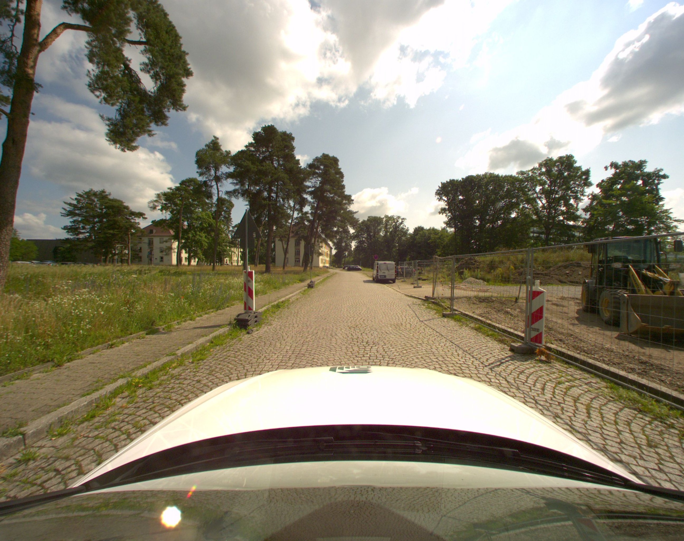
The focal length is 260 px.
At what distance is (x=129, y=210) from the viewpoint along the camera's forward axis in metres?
50.8

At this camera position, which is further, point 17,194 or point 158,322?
point 17,194

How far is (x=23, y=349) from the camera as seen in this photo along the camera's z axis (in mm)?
3604

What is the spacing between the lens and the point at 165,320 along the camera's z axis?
6.07m

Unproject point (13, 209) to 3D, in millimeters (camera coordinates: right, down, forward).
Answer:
(-12388, -2183, 9496)

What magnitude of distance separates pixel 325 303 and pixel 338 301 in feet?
2.81

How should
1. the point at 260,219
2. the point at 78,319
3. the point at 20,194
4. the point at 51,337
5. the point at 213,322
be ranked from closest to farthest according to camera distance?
the point at 51,337 < the point at 78,319 < the point at 213,322 < the point at 20,194 < the point at 260,219

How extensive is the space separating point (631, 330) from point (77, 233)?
9478cm

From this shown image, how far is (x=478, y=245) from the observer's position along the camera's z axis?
72.6 meters

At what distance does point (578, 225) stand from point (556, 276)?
144 feet

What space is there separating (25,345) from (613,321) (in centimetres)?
1227

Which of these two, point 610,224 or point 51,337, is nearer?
point 51,337

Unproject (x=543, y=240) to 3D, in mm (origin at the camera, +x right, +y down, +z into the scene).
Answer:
(46026, -6539, 59815)

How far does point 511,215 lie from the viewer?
70.9 meters

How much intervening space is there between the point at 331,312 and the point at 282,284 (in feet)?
29.9

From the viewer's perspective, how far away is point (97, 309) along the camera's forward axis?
16.2 ft

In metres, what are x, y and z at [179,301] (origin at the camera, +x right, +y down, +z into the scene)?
(-4.44, 0.85, 6.79)

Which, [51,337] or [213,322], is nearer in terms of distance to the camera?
[51,337]

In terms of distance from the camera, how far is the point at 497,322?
22.7 feet

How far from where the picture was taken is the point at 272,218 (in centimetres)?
2961

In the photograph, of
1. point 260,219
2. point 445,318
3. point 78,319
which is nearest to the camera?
point 78,319

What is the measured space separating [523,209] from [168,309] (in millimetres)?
70722

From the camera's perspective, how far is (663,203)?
4038 centimetres
